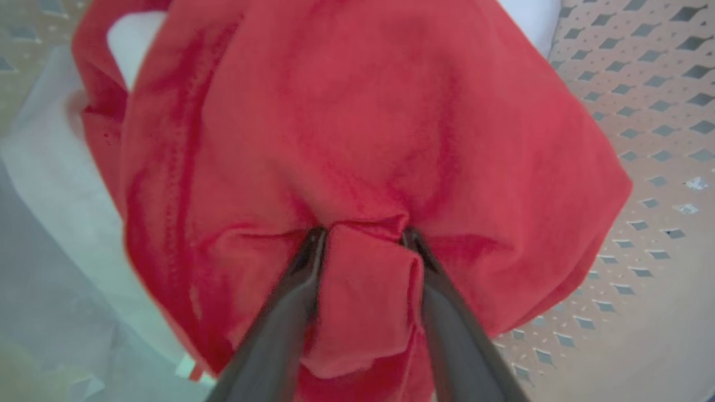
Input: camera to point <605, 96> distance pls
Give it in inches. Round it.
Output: 6 inches.
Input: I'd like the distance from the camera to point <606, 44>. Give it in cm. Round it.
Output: 13 centimeters.
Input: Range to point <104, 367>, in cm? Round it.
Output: 18 centimeters.
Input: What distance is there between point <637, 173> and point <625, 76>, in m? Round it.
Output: 0.05 meters.
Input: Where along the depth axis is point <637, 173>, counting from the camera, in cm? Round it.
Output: 14 centimeters.
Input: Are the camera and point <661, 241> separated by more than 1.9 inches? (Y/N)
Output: Y.
